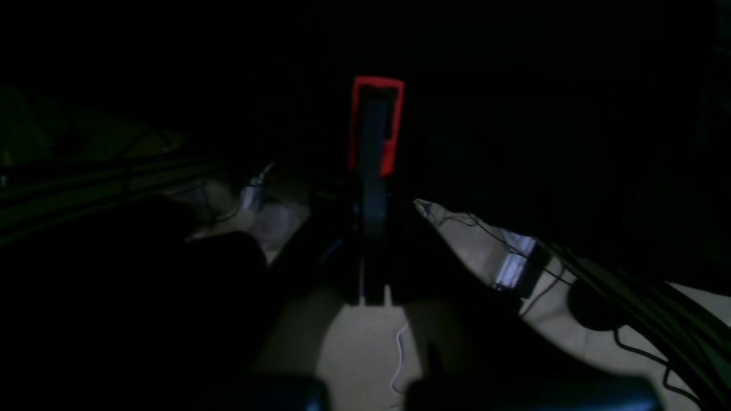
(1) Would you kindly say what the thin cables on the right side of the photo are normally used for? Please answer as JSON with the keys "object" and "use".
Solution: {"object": "cable", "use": "carrying electrical power or signals"}
(2) From the camera's viewpoint, is the spot at [389, 157] closer in than point [378, 318]?
Solution: yes
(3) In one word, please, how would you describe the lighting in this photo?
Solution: Dark
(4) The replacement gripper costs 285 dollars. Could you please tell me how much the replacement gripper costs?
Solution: 285 dollars
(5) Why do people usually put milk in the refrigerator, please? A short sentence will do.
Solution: People keep milk in the refrigerator so that it stays fresh for longer.
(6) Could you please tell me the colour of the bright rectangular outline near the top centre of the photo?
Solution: Red
